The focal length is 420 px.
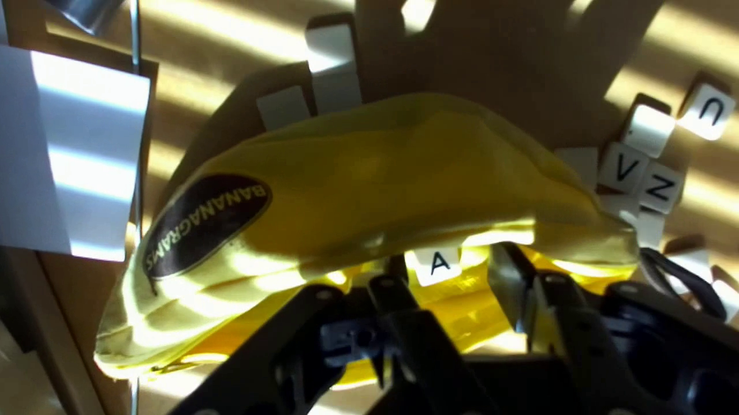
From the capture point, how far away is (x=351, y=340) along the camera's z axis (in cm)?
11.9

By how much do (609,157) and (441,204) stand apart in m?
0.096

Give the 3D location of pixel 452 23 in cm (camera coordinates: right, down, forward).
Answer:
(3.2, -7.7, 17.3)

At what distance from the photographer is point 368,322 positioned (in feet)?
0.386

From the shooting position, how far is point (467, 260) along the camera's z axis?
6.95 inches

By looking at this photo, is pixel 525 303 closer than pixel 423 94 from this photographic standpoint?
Yes

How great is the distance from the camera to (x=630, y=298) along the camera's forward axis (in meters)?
0.116

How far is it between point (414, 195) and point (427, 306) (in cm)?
6.8

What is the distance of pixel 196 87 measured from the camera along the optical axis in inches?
6.75

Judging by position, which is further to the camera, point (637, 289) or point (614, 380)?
point (637, 289)

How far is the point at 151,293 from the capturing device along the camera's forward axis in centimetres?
13.7

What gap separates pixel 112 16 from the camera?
0.541ft

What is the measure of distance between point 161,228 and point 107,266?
0.184 ft

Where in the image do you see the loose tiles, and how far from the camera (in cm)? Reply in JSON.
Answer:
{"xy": [623, 167], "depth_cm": 18.1}

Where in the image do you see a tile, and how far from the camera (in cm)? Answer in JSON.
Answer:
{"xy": [436, 265], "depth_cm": 17.3}

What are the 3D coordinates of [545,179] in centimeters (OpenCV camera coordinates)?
(5.7, -1.0, 14.0)

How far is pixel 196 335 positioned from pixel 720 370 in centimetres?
14.5

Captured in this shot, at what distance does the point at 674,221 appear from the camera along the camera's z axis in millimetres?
188

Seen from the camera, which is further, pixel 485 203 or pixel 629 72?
pixel 629 72
